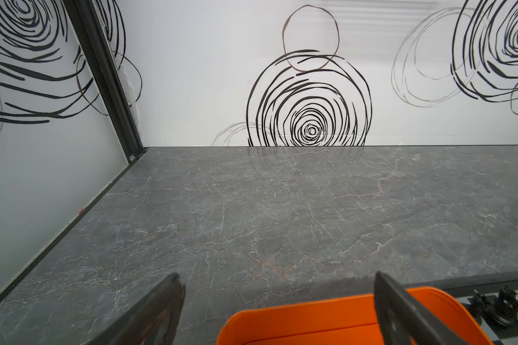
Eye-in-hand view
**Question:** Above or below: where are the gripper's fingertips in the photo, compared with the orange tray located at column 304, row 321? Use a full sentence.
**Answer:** The gripper's fingertips appear above the orange tray located at column 304, row 321 in the photo.

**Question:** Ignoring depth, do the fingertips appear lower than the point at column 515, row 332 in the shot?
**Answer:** No.

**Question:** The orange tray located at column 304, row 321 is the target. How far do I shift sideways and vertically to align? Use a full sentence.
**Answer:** The lateral and vertical move bringing the gripper in line with the orange tray located at column 304, row 321 is 0.022 m to the right and 0.091 m down.

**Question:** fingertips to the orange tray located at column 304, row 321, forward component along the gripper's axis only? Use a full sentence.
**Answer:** Measured along the approach axis, the fingertips are short of the orange tray located at column 304, row 321 by 0.033 m.

